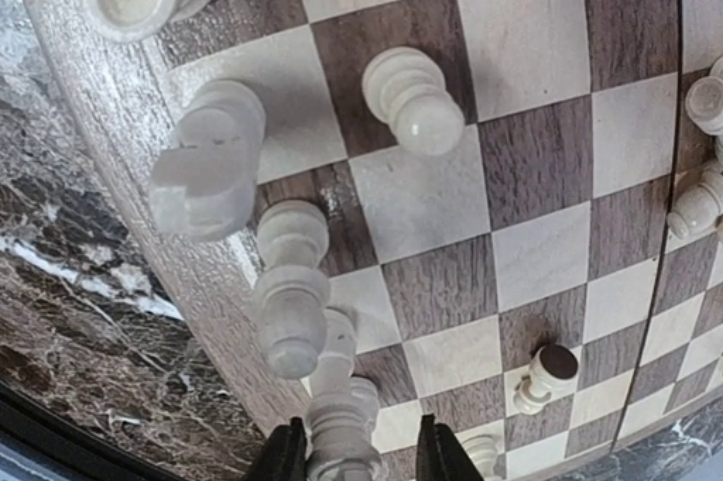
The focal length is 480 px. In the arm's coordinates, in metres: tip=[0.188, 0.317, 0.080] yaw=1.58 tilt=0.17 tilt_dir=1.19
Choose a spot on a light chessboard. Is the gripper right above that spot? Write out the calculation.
Light chessboard: pixel (509, 244)
Spot straight below the gripper: (361, 445)
Gap right in the picture ≈ 0.046 m
Gap up in the picture ≈ 0.020 m
Picture right, in the arm's axes = (cos(yaw), sin(yaw)) = (cos(1.58), sin(1.58)) = (-0.009, 1.000)
Picture up, in the arm's axes = (-sin(yaw), cos(yaw)) = (-1.000, -0.009)
Move = gap right × picture right + gap up × picture up = 0.046 × (-0.009, 1.000) + 0.020 × (-1.000, -0.009) = (-0.020, 0.046) m
Target = tip + move = (0.188, 0.317) + (-0.020, 0.046) = (0.168, 0.363) m
Length of the move = √((-0.020)² + 0.046²) = 0.050 m
Lined up (within 0.02 m)? 0.050 ≥ 0.02, so no
